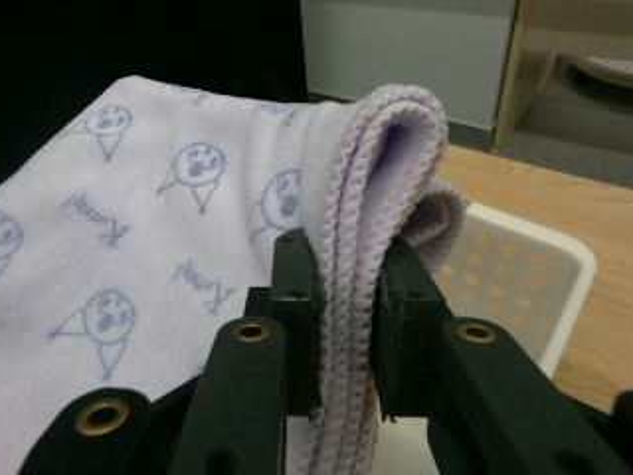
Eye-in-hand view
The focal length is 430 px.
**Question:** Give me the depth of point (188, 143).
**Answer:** 153 millimetres

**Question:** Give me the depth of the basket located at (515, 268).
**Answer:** 229 millimetres

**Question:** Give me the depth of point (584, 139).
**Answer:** 1359 millimetres

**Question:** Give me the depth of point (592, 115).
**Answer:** 1446 millimetres

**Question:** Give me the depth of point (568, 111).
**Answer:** 1476 millimetres

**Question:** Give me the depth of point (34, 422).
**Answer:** 114 millimetres

